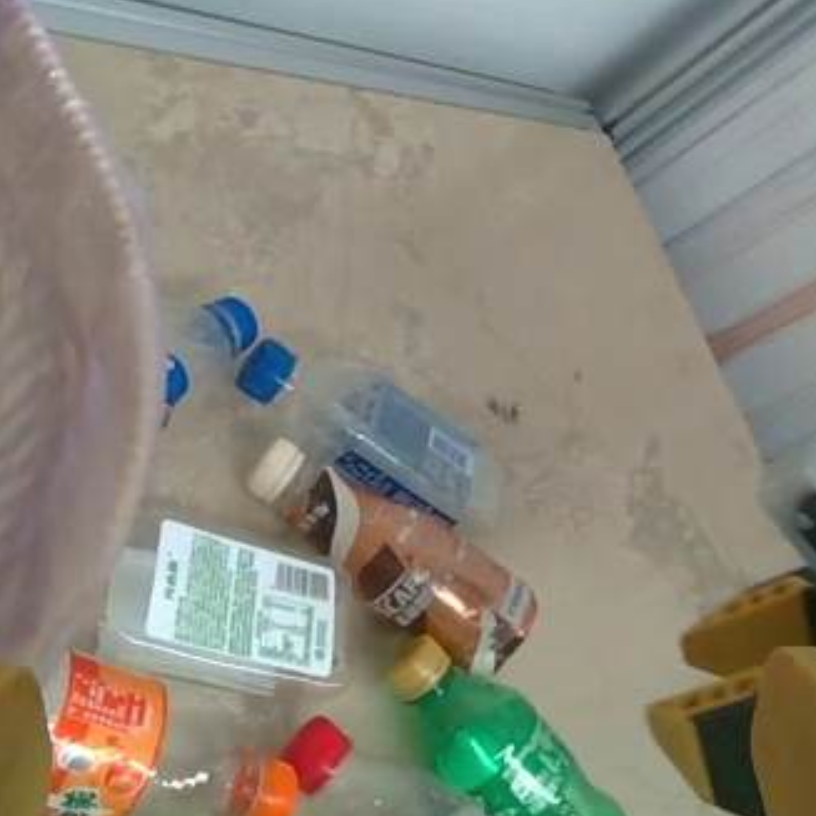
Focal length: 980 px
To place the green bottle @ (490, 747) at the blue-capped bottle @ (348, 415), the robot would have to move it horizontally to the left in the image.
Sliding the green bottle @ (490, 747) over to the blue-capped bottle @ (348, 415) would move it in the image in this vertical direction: up.
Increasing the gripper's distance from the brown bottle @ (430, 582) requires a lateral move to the left.
